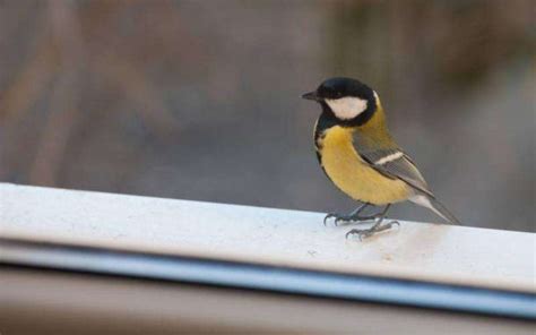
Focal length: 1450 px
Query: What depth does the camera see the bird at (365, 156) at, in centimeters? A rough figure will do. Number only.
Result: 78
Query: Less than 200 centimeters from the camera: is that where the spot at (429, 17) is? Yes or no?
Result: Yes
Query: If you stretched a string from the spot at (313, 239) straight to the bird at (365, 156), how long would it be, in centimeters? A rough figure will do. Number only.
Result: 6
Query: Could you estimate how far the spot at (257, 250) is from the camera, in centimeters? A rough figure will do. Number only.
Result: 74
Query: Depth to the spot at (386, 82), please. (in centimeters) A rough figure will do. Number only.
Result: 102
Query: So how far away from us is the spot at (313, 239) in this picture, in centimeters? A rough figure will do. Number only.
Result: 76
